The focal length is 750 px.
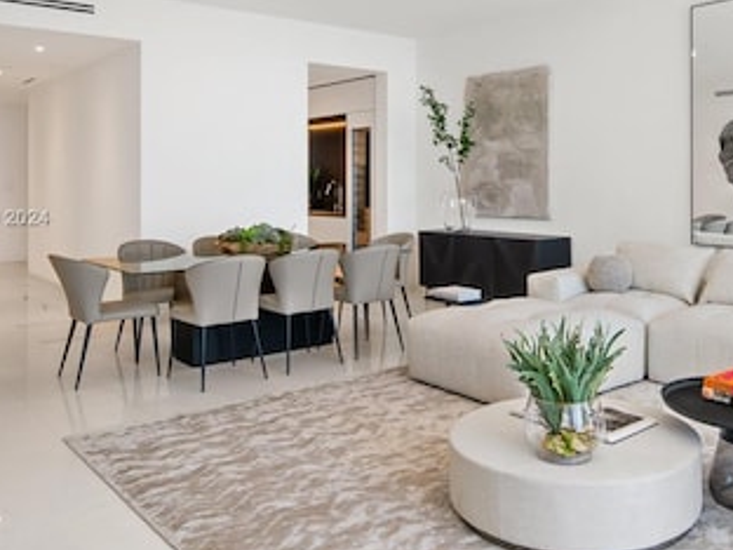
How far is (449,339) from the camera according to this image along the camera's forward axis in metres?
4.60

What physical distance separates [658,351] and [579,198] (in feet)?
7.72

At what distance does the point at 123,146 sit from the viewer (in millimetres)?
7539

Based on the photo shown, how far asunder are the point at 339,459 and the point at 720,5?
4355 mm

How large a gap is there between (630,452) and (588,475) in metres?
0.29

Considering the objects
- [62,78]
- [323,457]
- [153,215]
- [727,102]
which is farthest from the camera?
[62,78]

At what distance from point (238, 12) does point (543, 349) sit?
19.0 ft

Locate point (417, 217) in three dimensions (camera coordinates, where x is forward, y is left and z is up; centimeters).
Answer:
(868, -61, 67)

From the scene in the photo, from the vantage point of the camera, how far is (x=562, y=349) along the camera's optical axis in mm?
2621

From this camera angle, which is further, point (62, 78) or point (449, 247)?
point (62, 78)

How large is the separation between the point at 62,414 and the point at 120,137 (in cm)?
367

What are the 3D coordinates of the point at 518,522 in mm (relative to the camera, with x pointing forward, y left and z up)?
(2628, -536, -859)

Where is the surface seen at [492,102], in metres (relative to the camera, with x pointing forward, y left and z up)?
(7.42, -1.28, 1.75)

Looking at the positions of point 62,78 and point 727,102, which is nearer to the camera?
point 727,102

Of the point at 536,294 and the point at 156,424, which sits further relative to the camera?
the point at 536,294

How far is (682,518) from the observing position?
260cm

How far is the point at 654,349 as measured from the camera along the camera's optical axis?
4.61 m

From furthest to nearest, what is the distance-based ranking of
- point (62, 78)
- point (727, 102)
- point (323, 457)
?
point (62, 78) > point (727, 102) > point (323, 457)

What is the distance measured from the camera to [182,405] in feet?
15.4

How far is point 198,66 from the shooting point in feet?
23.8

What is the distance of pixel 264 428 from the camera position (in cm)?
416

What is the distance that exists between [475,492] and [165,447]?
1.80 m

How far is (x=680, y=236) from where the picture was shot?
573 cm
